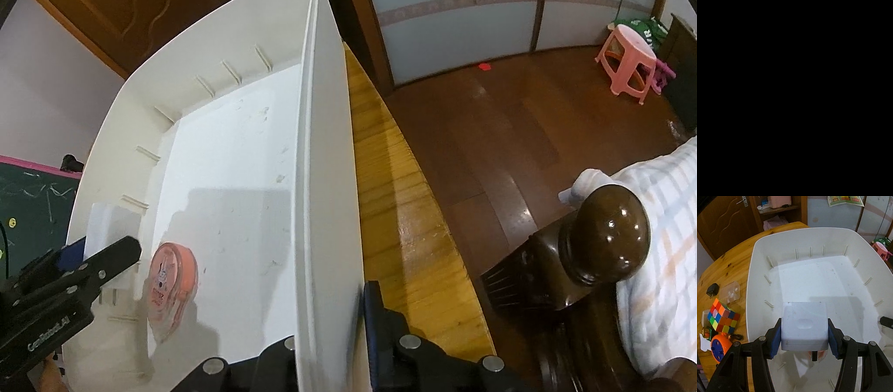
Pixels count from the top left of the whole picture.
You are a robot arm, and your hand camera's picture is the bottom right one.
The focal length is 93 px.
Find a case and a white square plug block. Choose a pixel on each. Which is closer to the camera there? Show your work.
Case: pixel (822, 355), depth ≈ 13.3 cm
White square plug block: pixel (803, 316), depth ≈ 9.9 cm
Compare the depths: 9.9 < 13.3
Closer: white square plug block
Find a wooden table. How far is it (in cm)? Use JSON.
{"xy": [728, 263], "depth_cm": 26.6}
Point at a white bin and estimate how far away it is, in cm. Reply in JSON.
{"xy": [753, 274], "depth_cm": 13.0}
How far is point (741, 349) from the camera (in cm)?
5.8
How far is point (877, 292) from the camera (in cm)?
16.2
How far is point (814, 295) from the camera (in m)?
0.194
